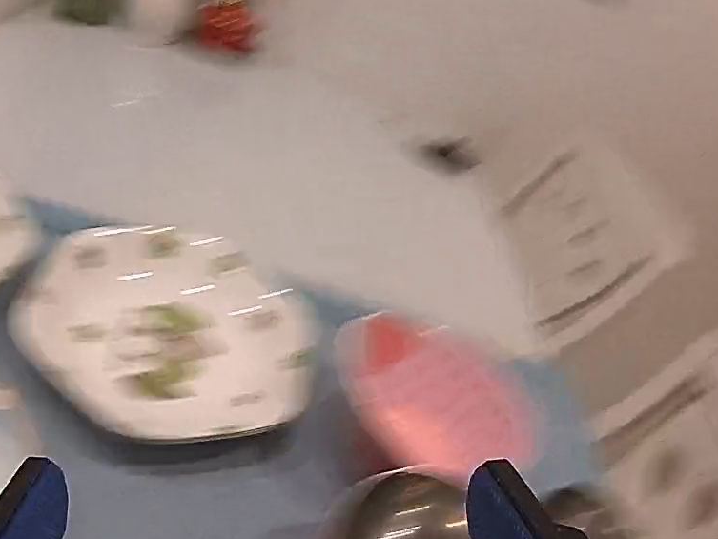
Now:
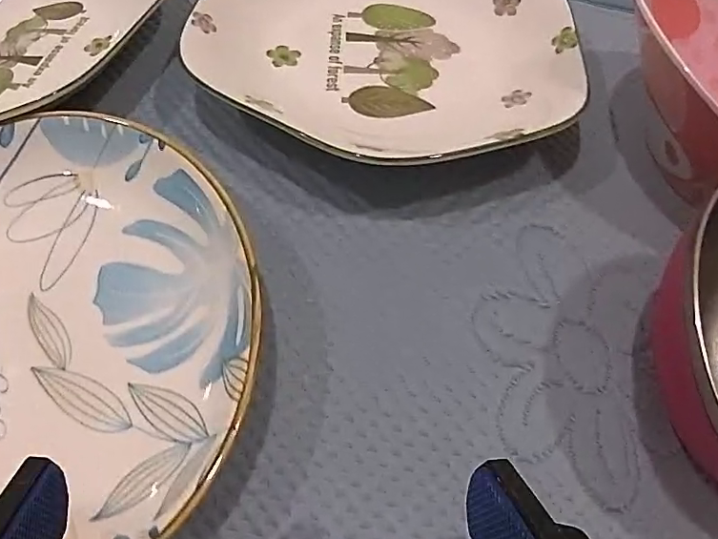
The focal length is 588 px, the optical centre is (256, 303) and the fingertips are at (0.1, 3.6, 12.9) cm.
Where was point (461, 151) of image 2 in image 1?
[188, 438]
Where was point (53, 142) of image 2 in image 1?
out of view
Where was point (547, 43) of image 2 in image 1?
[279, 361]
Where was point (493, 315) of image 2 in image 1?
out of view
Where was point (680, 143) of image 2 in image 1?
[358, 447]
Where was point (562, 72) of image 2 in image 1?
[280, 387]
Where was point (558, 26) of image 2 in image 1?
[294, 348]
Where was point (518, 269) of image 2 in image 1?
[221, 522]
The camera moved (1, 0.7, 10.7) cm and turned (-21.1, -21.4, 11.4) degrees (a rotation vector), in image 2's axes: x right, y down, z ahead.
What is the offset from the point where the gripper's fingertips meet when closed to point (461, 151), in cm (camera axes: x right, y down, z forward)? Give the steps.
Same point in image 1: (188, 438)
Lens distortion: too large to triangulate
Depth ≈ 20.0 cm
Right of the camera ≈ 7.5 cm
Down from the camera ≈ -5.5 cm
From the fingertips = (right, down, depth) - fingertips = (7.5, -5.5, 20.0) - (0.1, 3.6, 12.9) = (7.4, -9.1, 7.1) cm
Between the fingers? no
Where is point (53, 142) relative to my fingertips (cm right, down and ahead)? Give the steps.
Same point in image 1: out of view, so can't triangulate
Depth ≈ 23.7 cm
Right of the camera ≈ -8.7 cm
Down from the camera ≈ -6.9 cm
From the fingertips = (right, down, depth) - fingertips = (-8.7, -6.9, 23.7) - (0.1, 3.6, 12.9) = (-8.8, -10.5, 10.8) cm
Between the fingers? no
